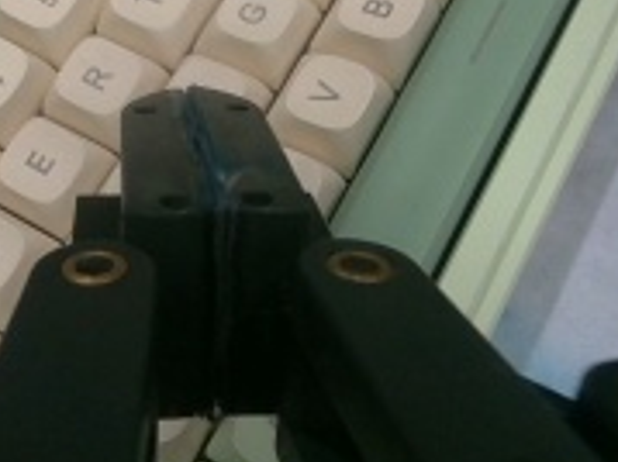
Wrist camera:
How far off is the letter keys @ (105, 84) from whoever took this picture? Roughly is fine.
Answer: 5 inches
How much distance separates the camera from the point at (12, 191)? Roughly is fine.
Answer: 5 inches
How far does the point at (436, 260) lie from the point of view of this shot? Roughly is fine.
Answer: 5 inches
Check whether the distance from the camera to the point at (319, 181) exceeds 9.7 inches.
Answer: no
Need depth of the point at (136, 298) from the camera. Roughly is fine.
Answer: 3 inches
